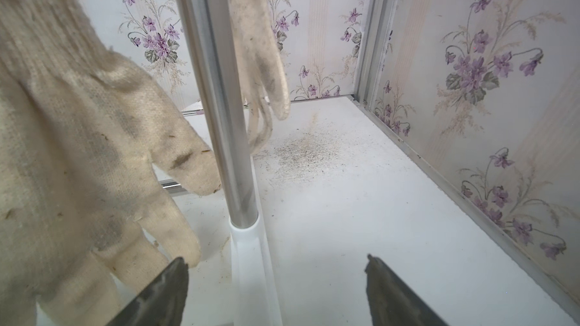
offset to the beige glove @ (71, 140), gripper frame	Left 10.3 cm; up 4.1 cm; forward 3.6 cm
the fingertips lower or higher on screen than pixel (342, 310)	Higher
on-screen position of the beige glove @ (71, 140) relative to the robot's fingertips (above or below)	Above
